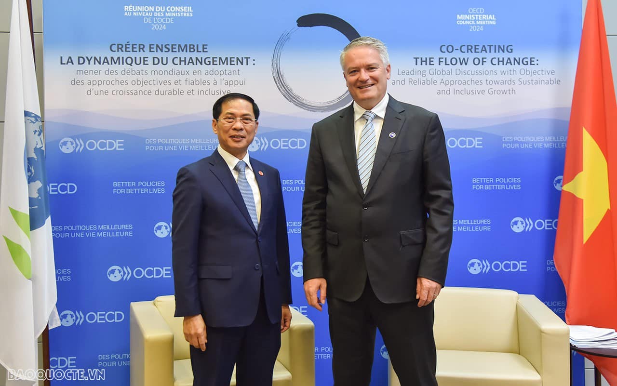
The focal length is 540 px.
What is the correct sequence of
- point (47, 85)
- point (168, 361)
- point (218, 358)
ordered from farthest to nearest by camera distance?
1. point (47, 85)
2. point (168, 361)
3. point (218, 358)

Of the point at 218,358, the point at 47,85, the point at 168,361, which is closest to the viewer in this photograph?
the point at 218,358

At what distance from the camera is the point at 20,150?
3045mm

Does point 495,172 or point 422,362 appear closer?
point 422,362

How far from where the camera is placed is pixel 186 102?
3555 millimetres

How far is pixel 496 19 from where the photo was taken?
364 cm

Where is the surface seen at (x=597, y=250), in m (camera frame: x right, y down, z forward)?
(1.80, 0.36, 3.39)

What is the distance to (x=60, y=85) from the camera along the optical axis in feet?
11.3

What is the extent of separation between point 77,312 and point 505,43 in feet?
10.9

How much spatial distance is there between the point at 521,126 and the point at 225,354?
8.25 ft

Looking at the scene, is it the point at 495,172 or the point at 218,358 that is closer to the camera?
the point at 218,358

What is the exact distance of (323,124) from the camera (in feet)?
7.97

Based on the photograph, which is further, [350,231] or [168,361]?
[168,361]

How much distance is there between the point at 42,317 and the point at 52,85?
144 cm

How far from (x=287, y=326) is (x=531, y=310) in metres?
1.52

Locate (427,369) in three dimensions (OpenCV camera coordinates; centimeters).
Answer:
(49, 74, 227)

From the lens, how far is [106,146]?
3510 mm

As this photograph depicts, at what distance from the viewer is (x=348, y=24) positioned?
3584 mm

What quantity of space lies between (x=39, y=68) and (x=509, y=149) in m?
3.13

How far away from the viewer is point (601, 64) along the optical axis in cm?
342

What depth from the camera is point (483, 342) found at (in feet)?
10.9

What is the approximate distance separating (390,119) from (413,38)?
156 centimetres

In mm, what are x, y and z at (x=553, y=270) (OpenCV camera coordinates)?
(1655, 525, 3686)
